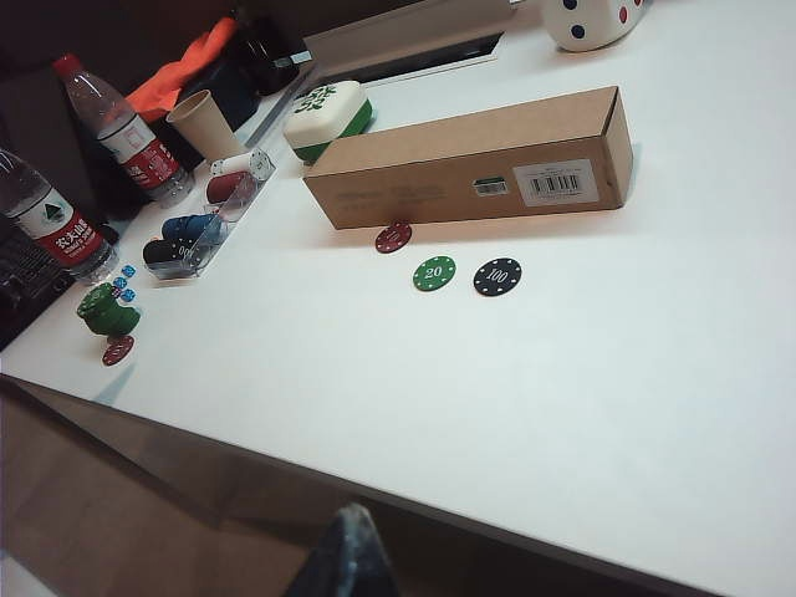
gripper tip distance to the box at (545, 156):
14.8 inches
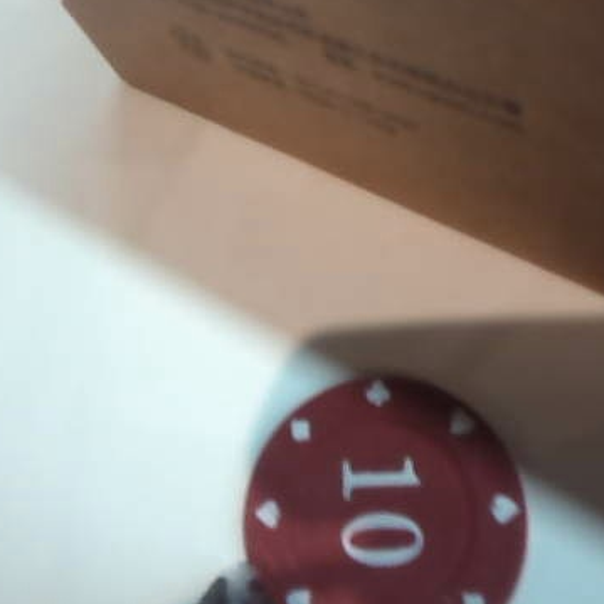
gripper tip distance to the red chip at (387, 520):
0.8 inches
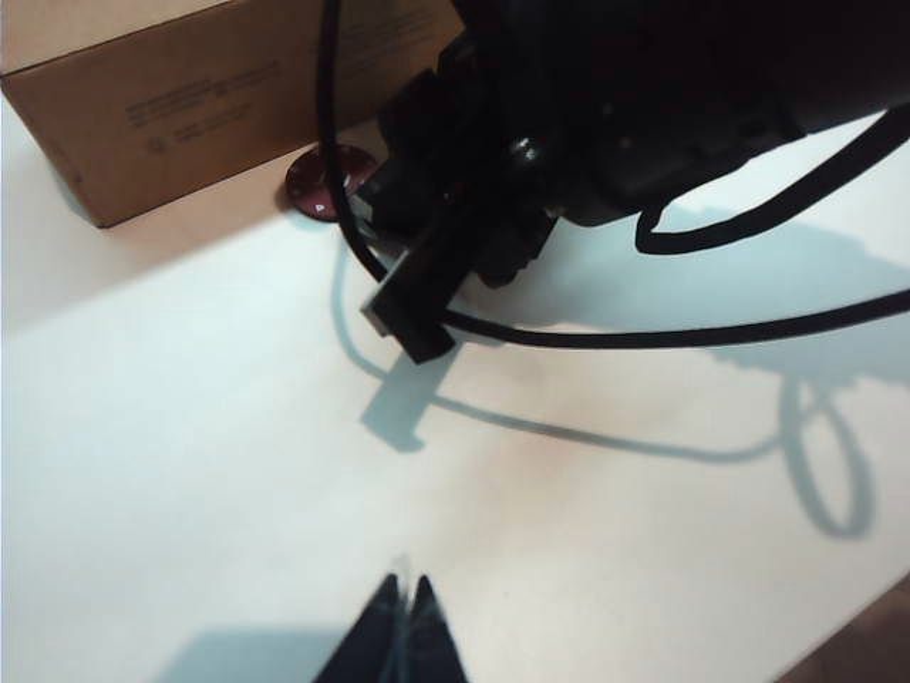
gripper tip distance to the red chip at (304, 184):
7.8 inches
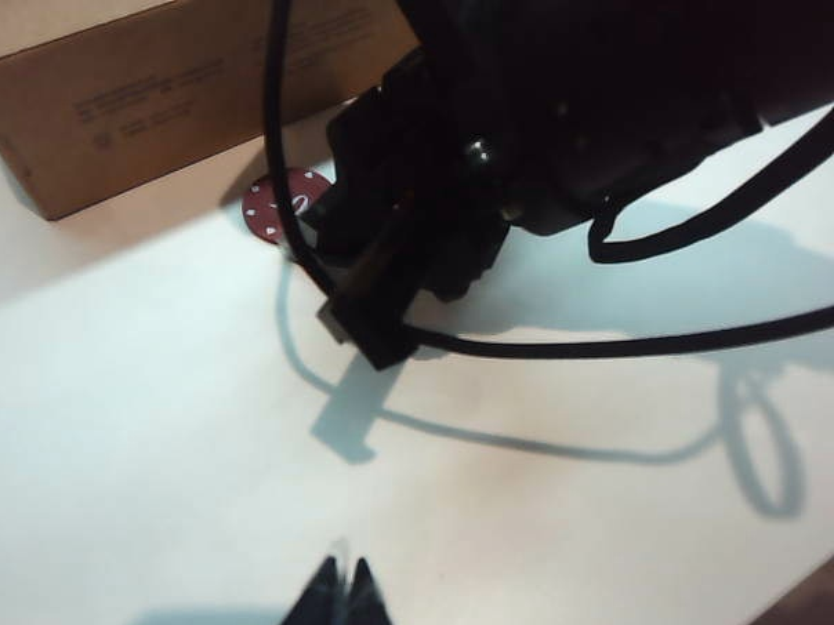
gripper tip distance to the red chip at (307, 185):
7.5 inches
